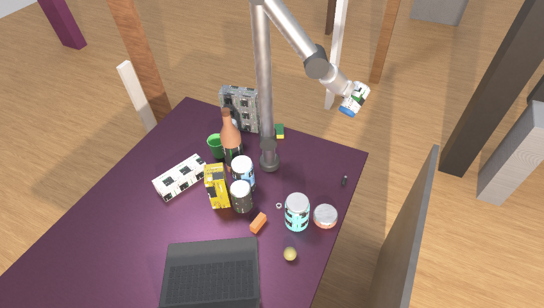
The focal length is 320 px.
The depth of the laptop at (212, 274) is 987 millimeters.
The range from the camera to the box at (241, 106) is 1318 millimeters.
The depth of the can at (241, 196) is 1063 millimeters.
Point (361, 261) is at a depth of 1757 millimeters.
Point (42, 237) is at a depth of 1107 millimeters.
